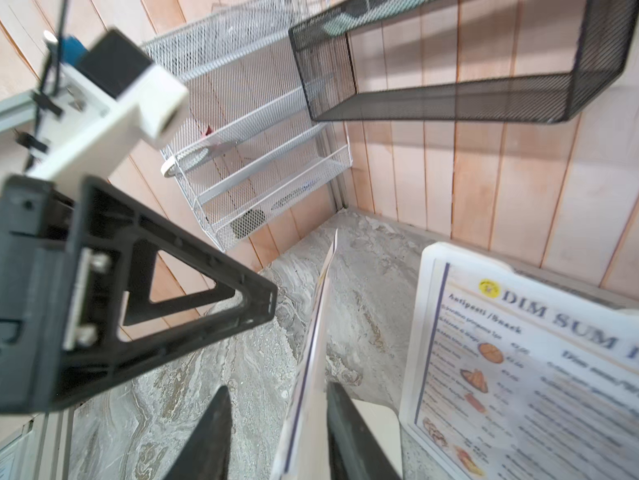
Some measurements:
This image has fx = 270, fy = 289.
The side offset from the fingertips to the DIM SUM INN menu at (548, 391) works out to 0.177 m right.
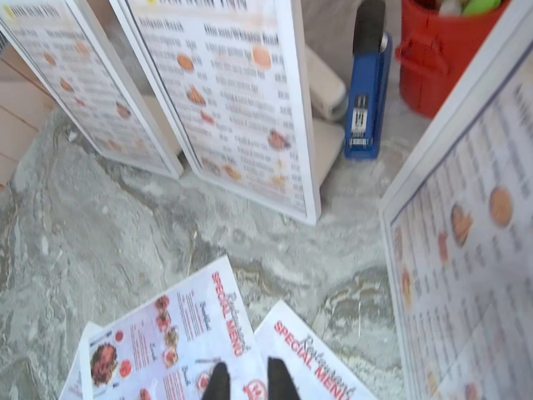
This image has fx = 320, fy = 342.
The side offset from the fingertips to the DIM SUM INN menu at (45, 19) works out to 0.194 m left.
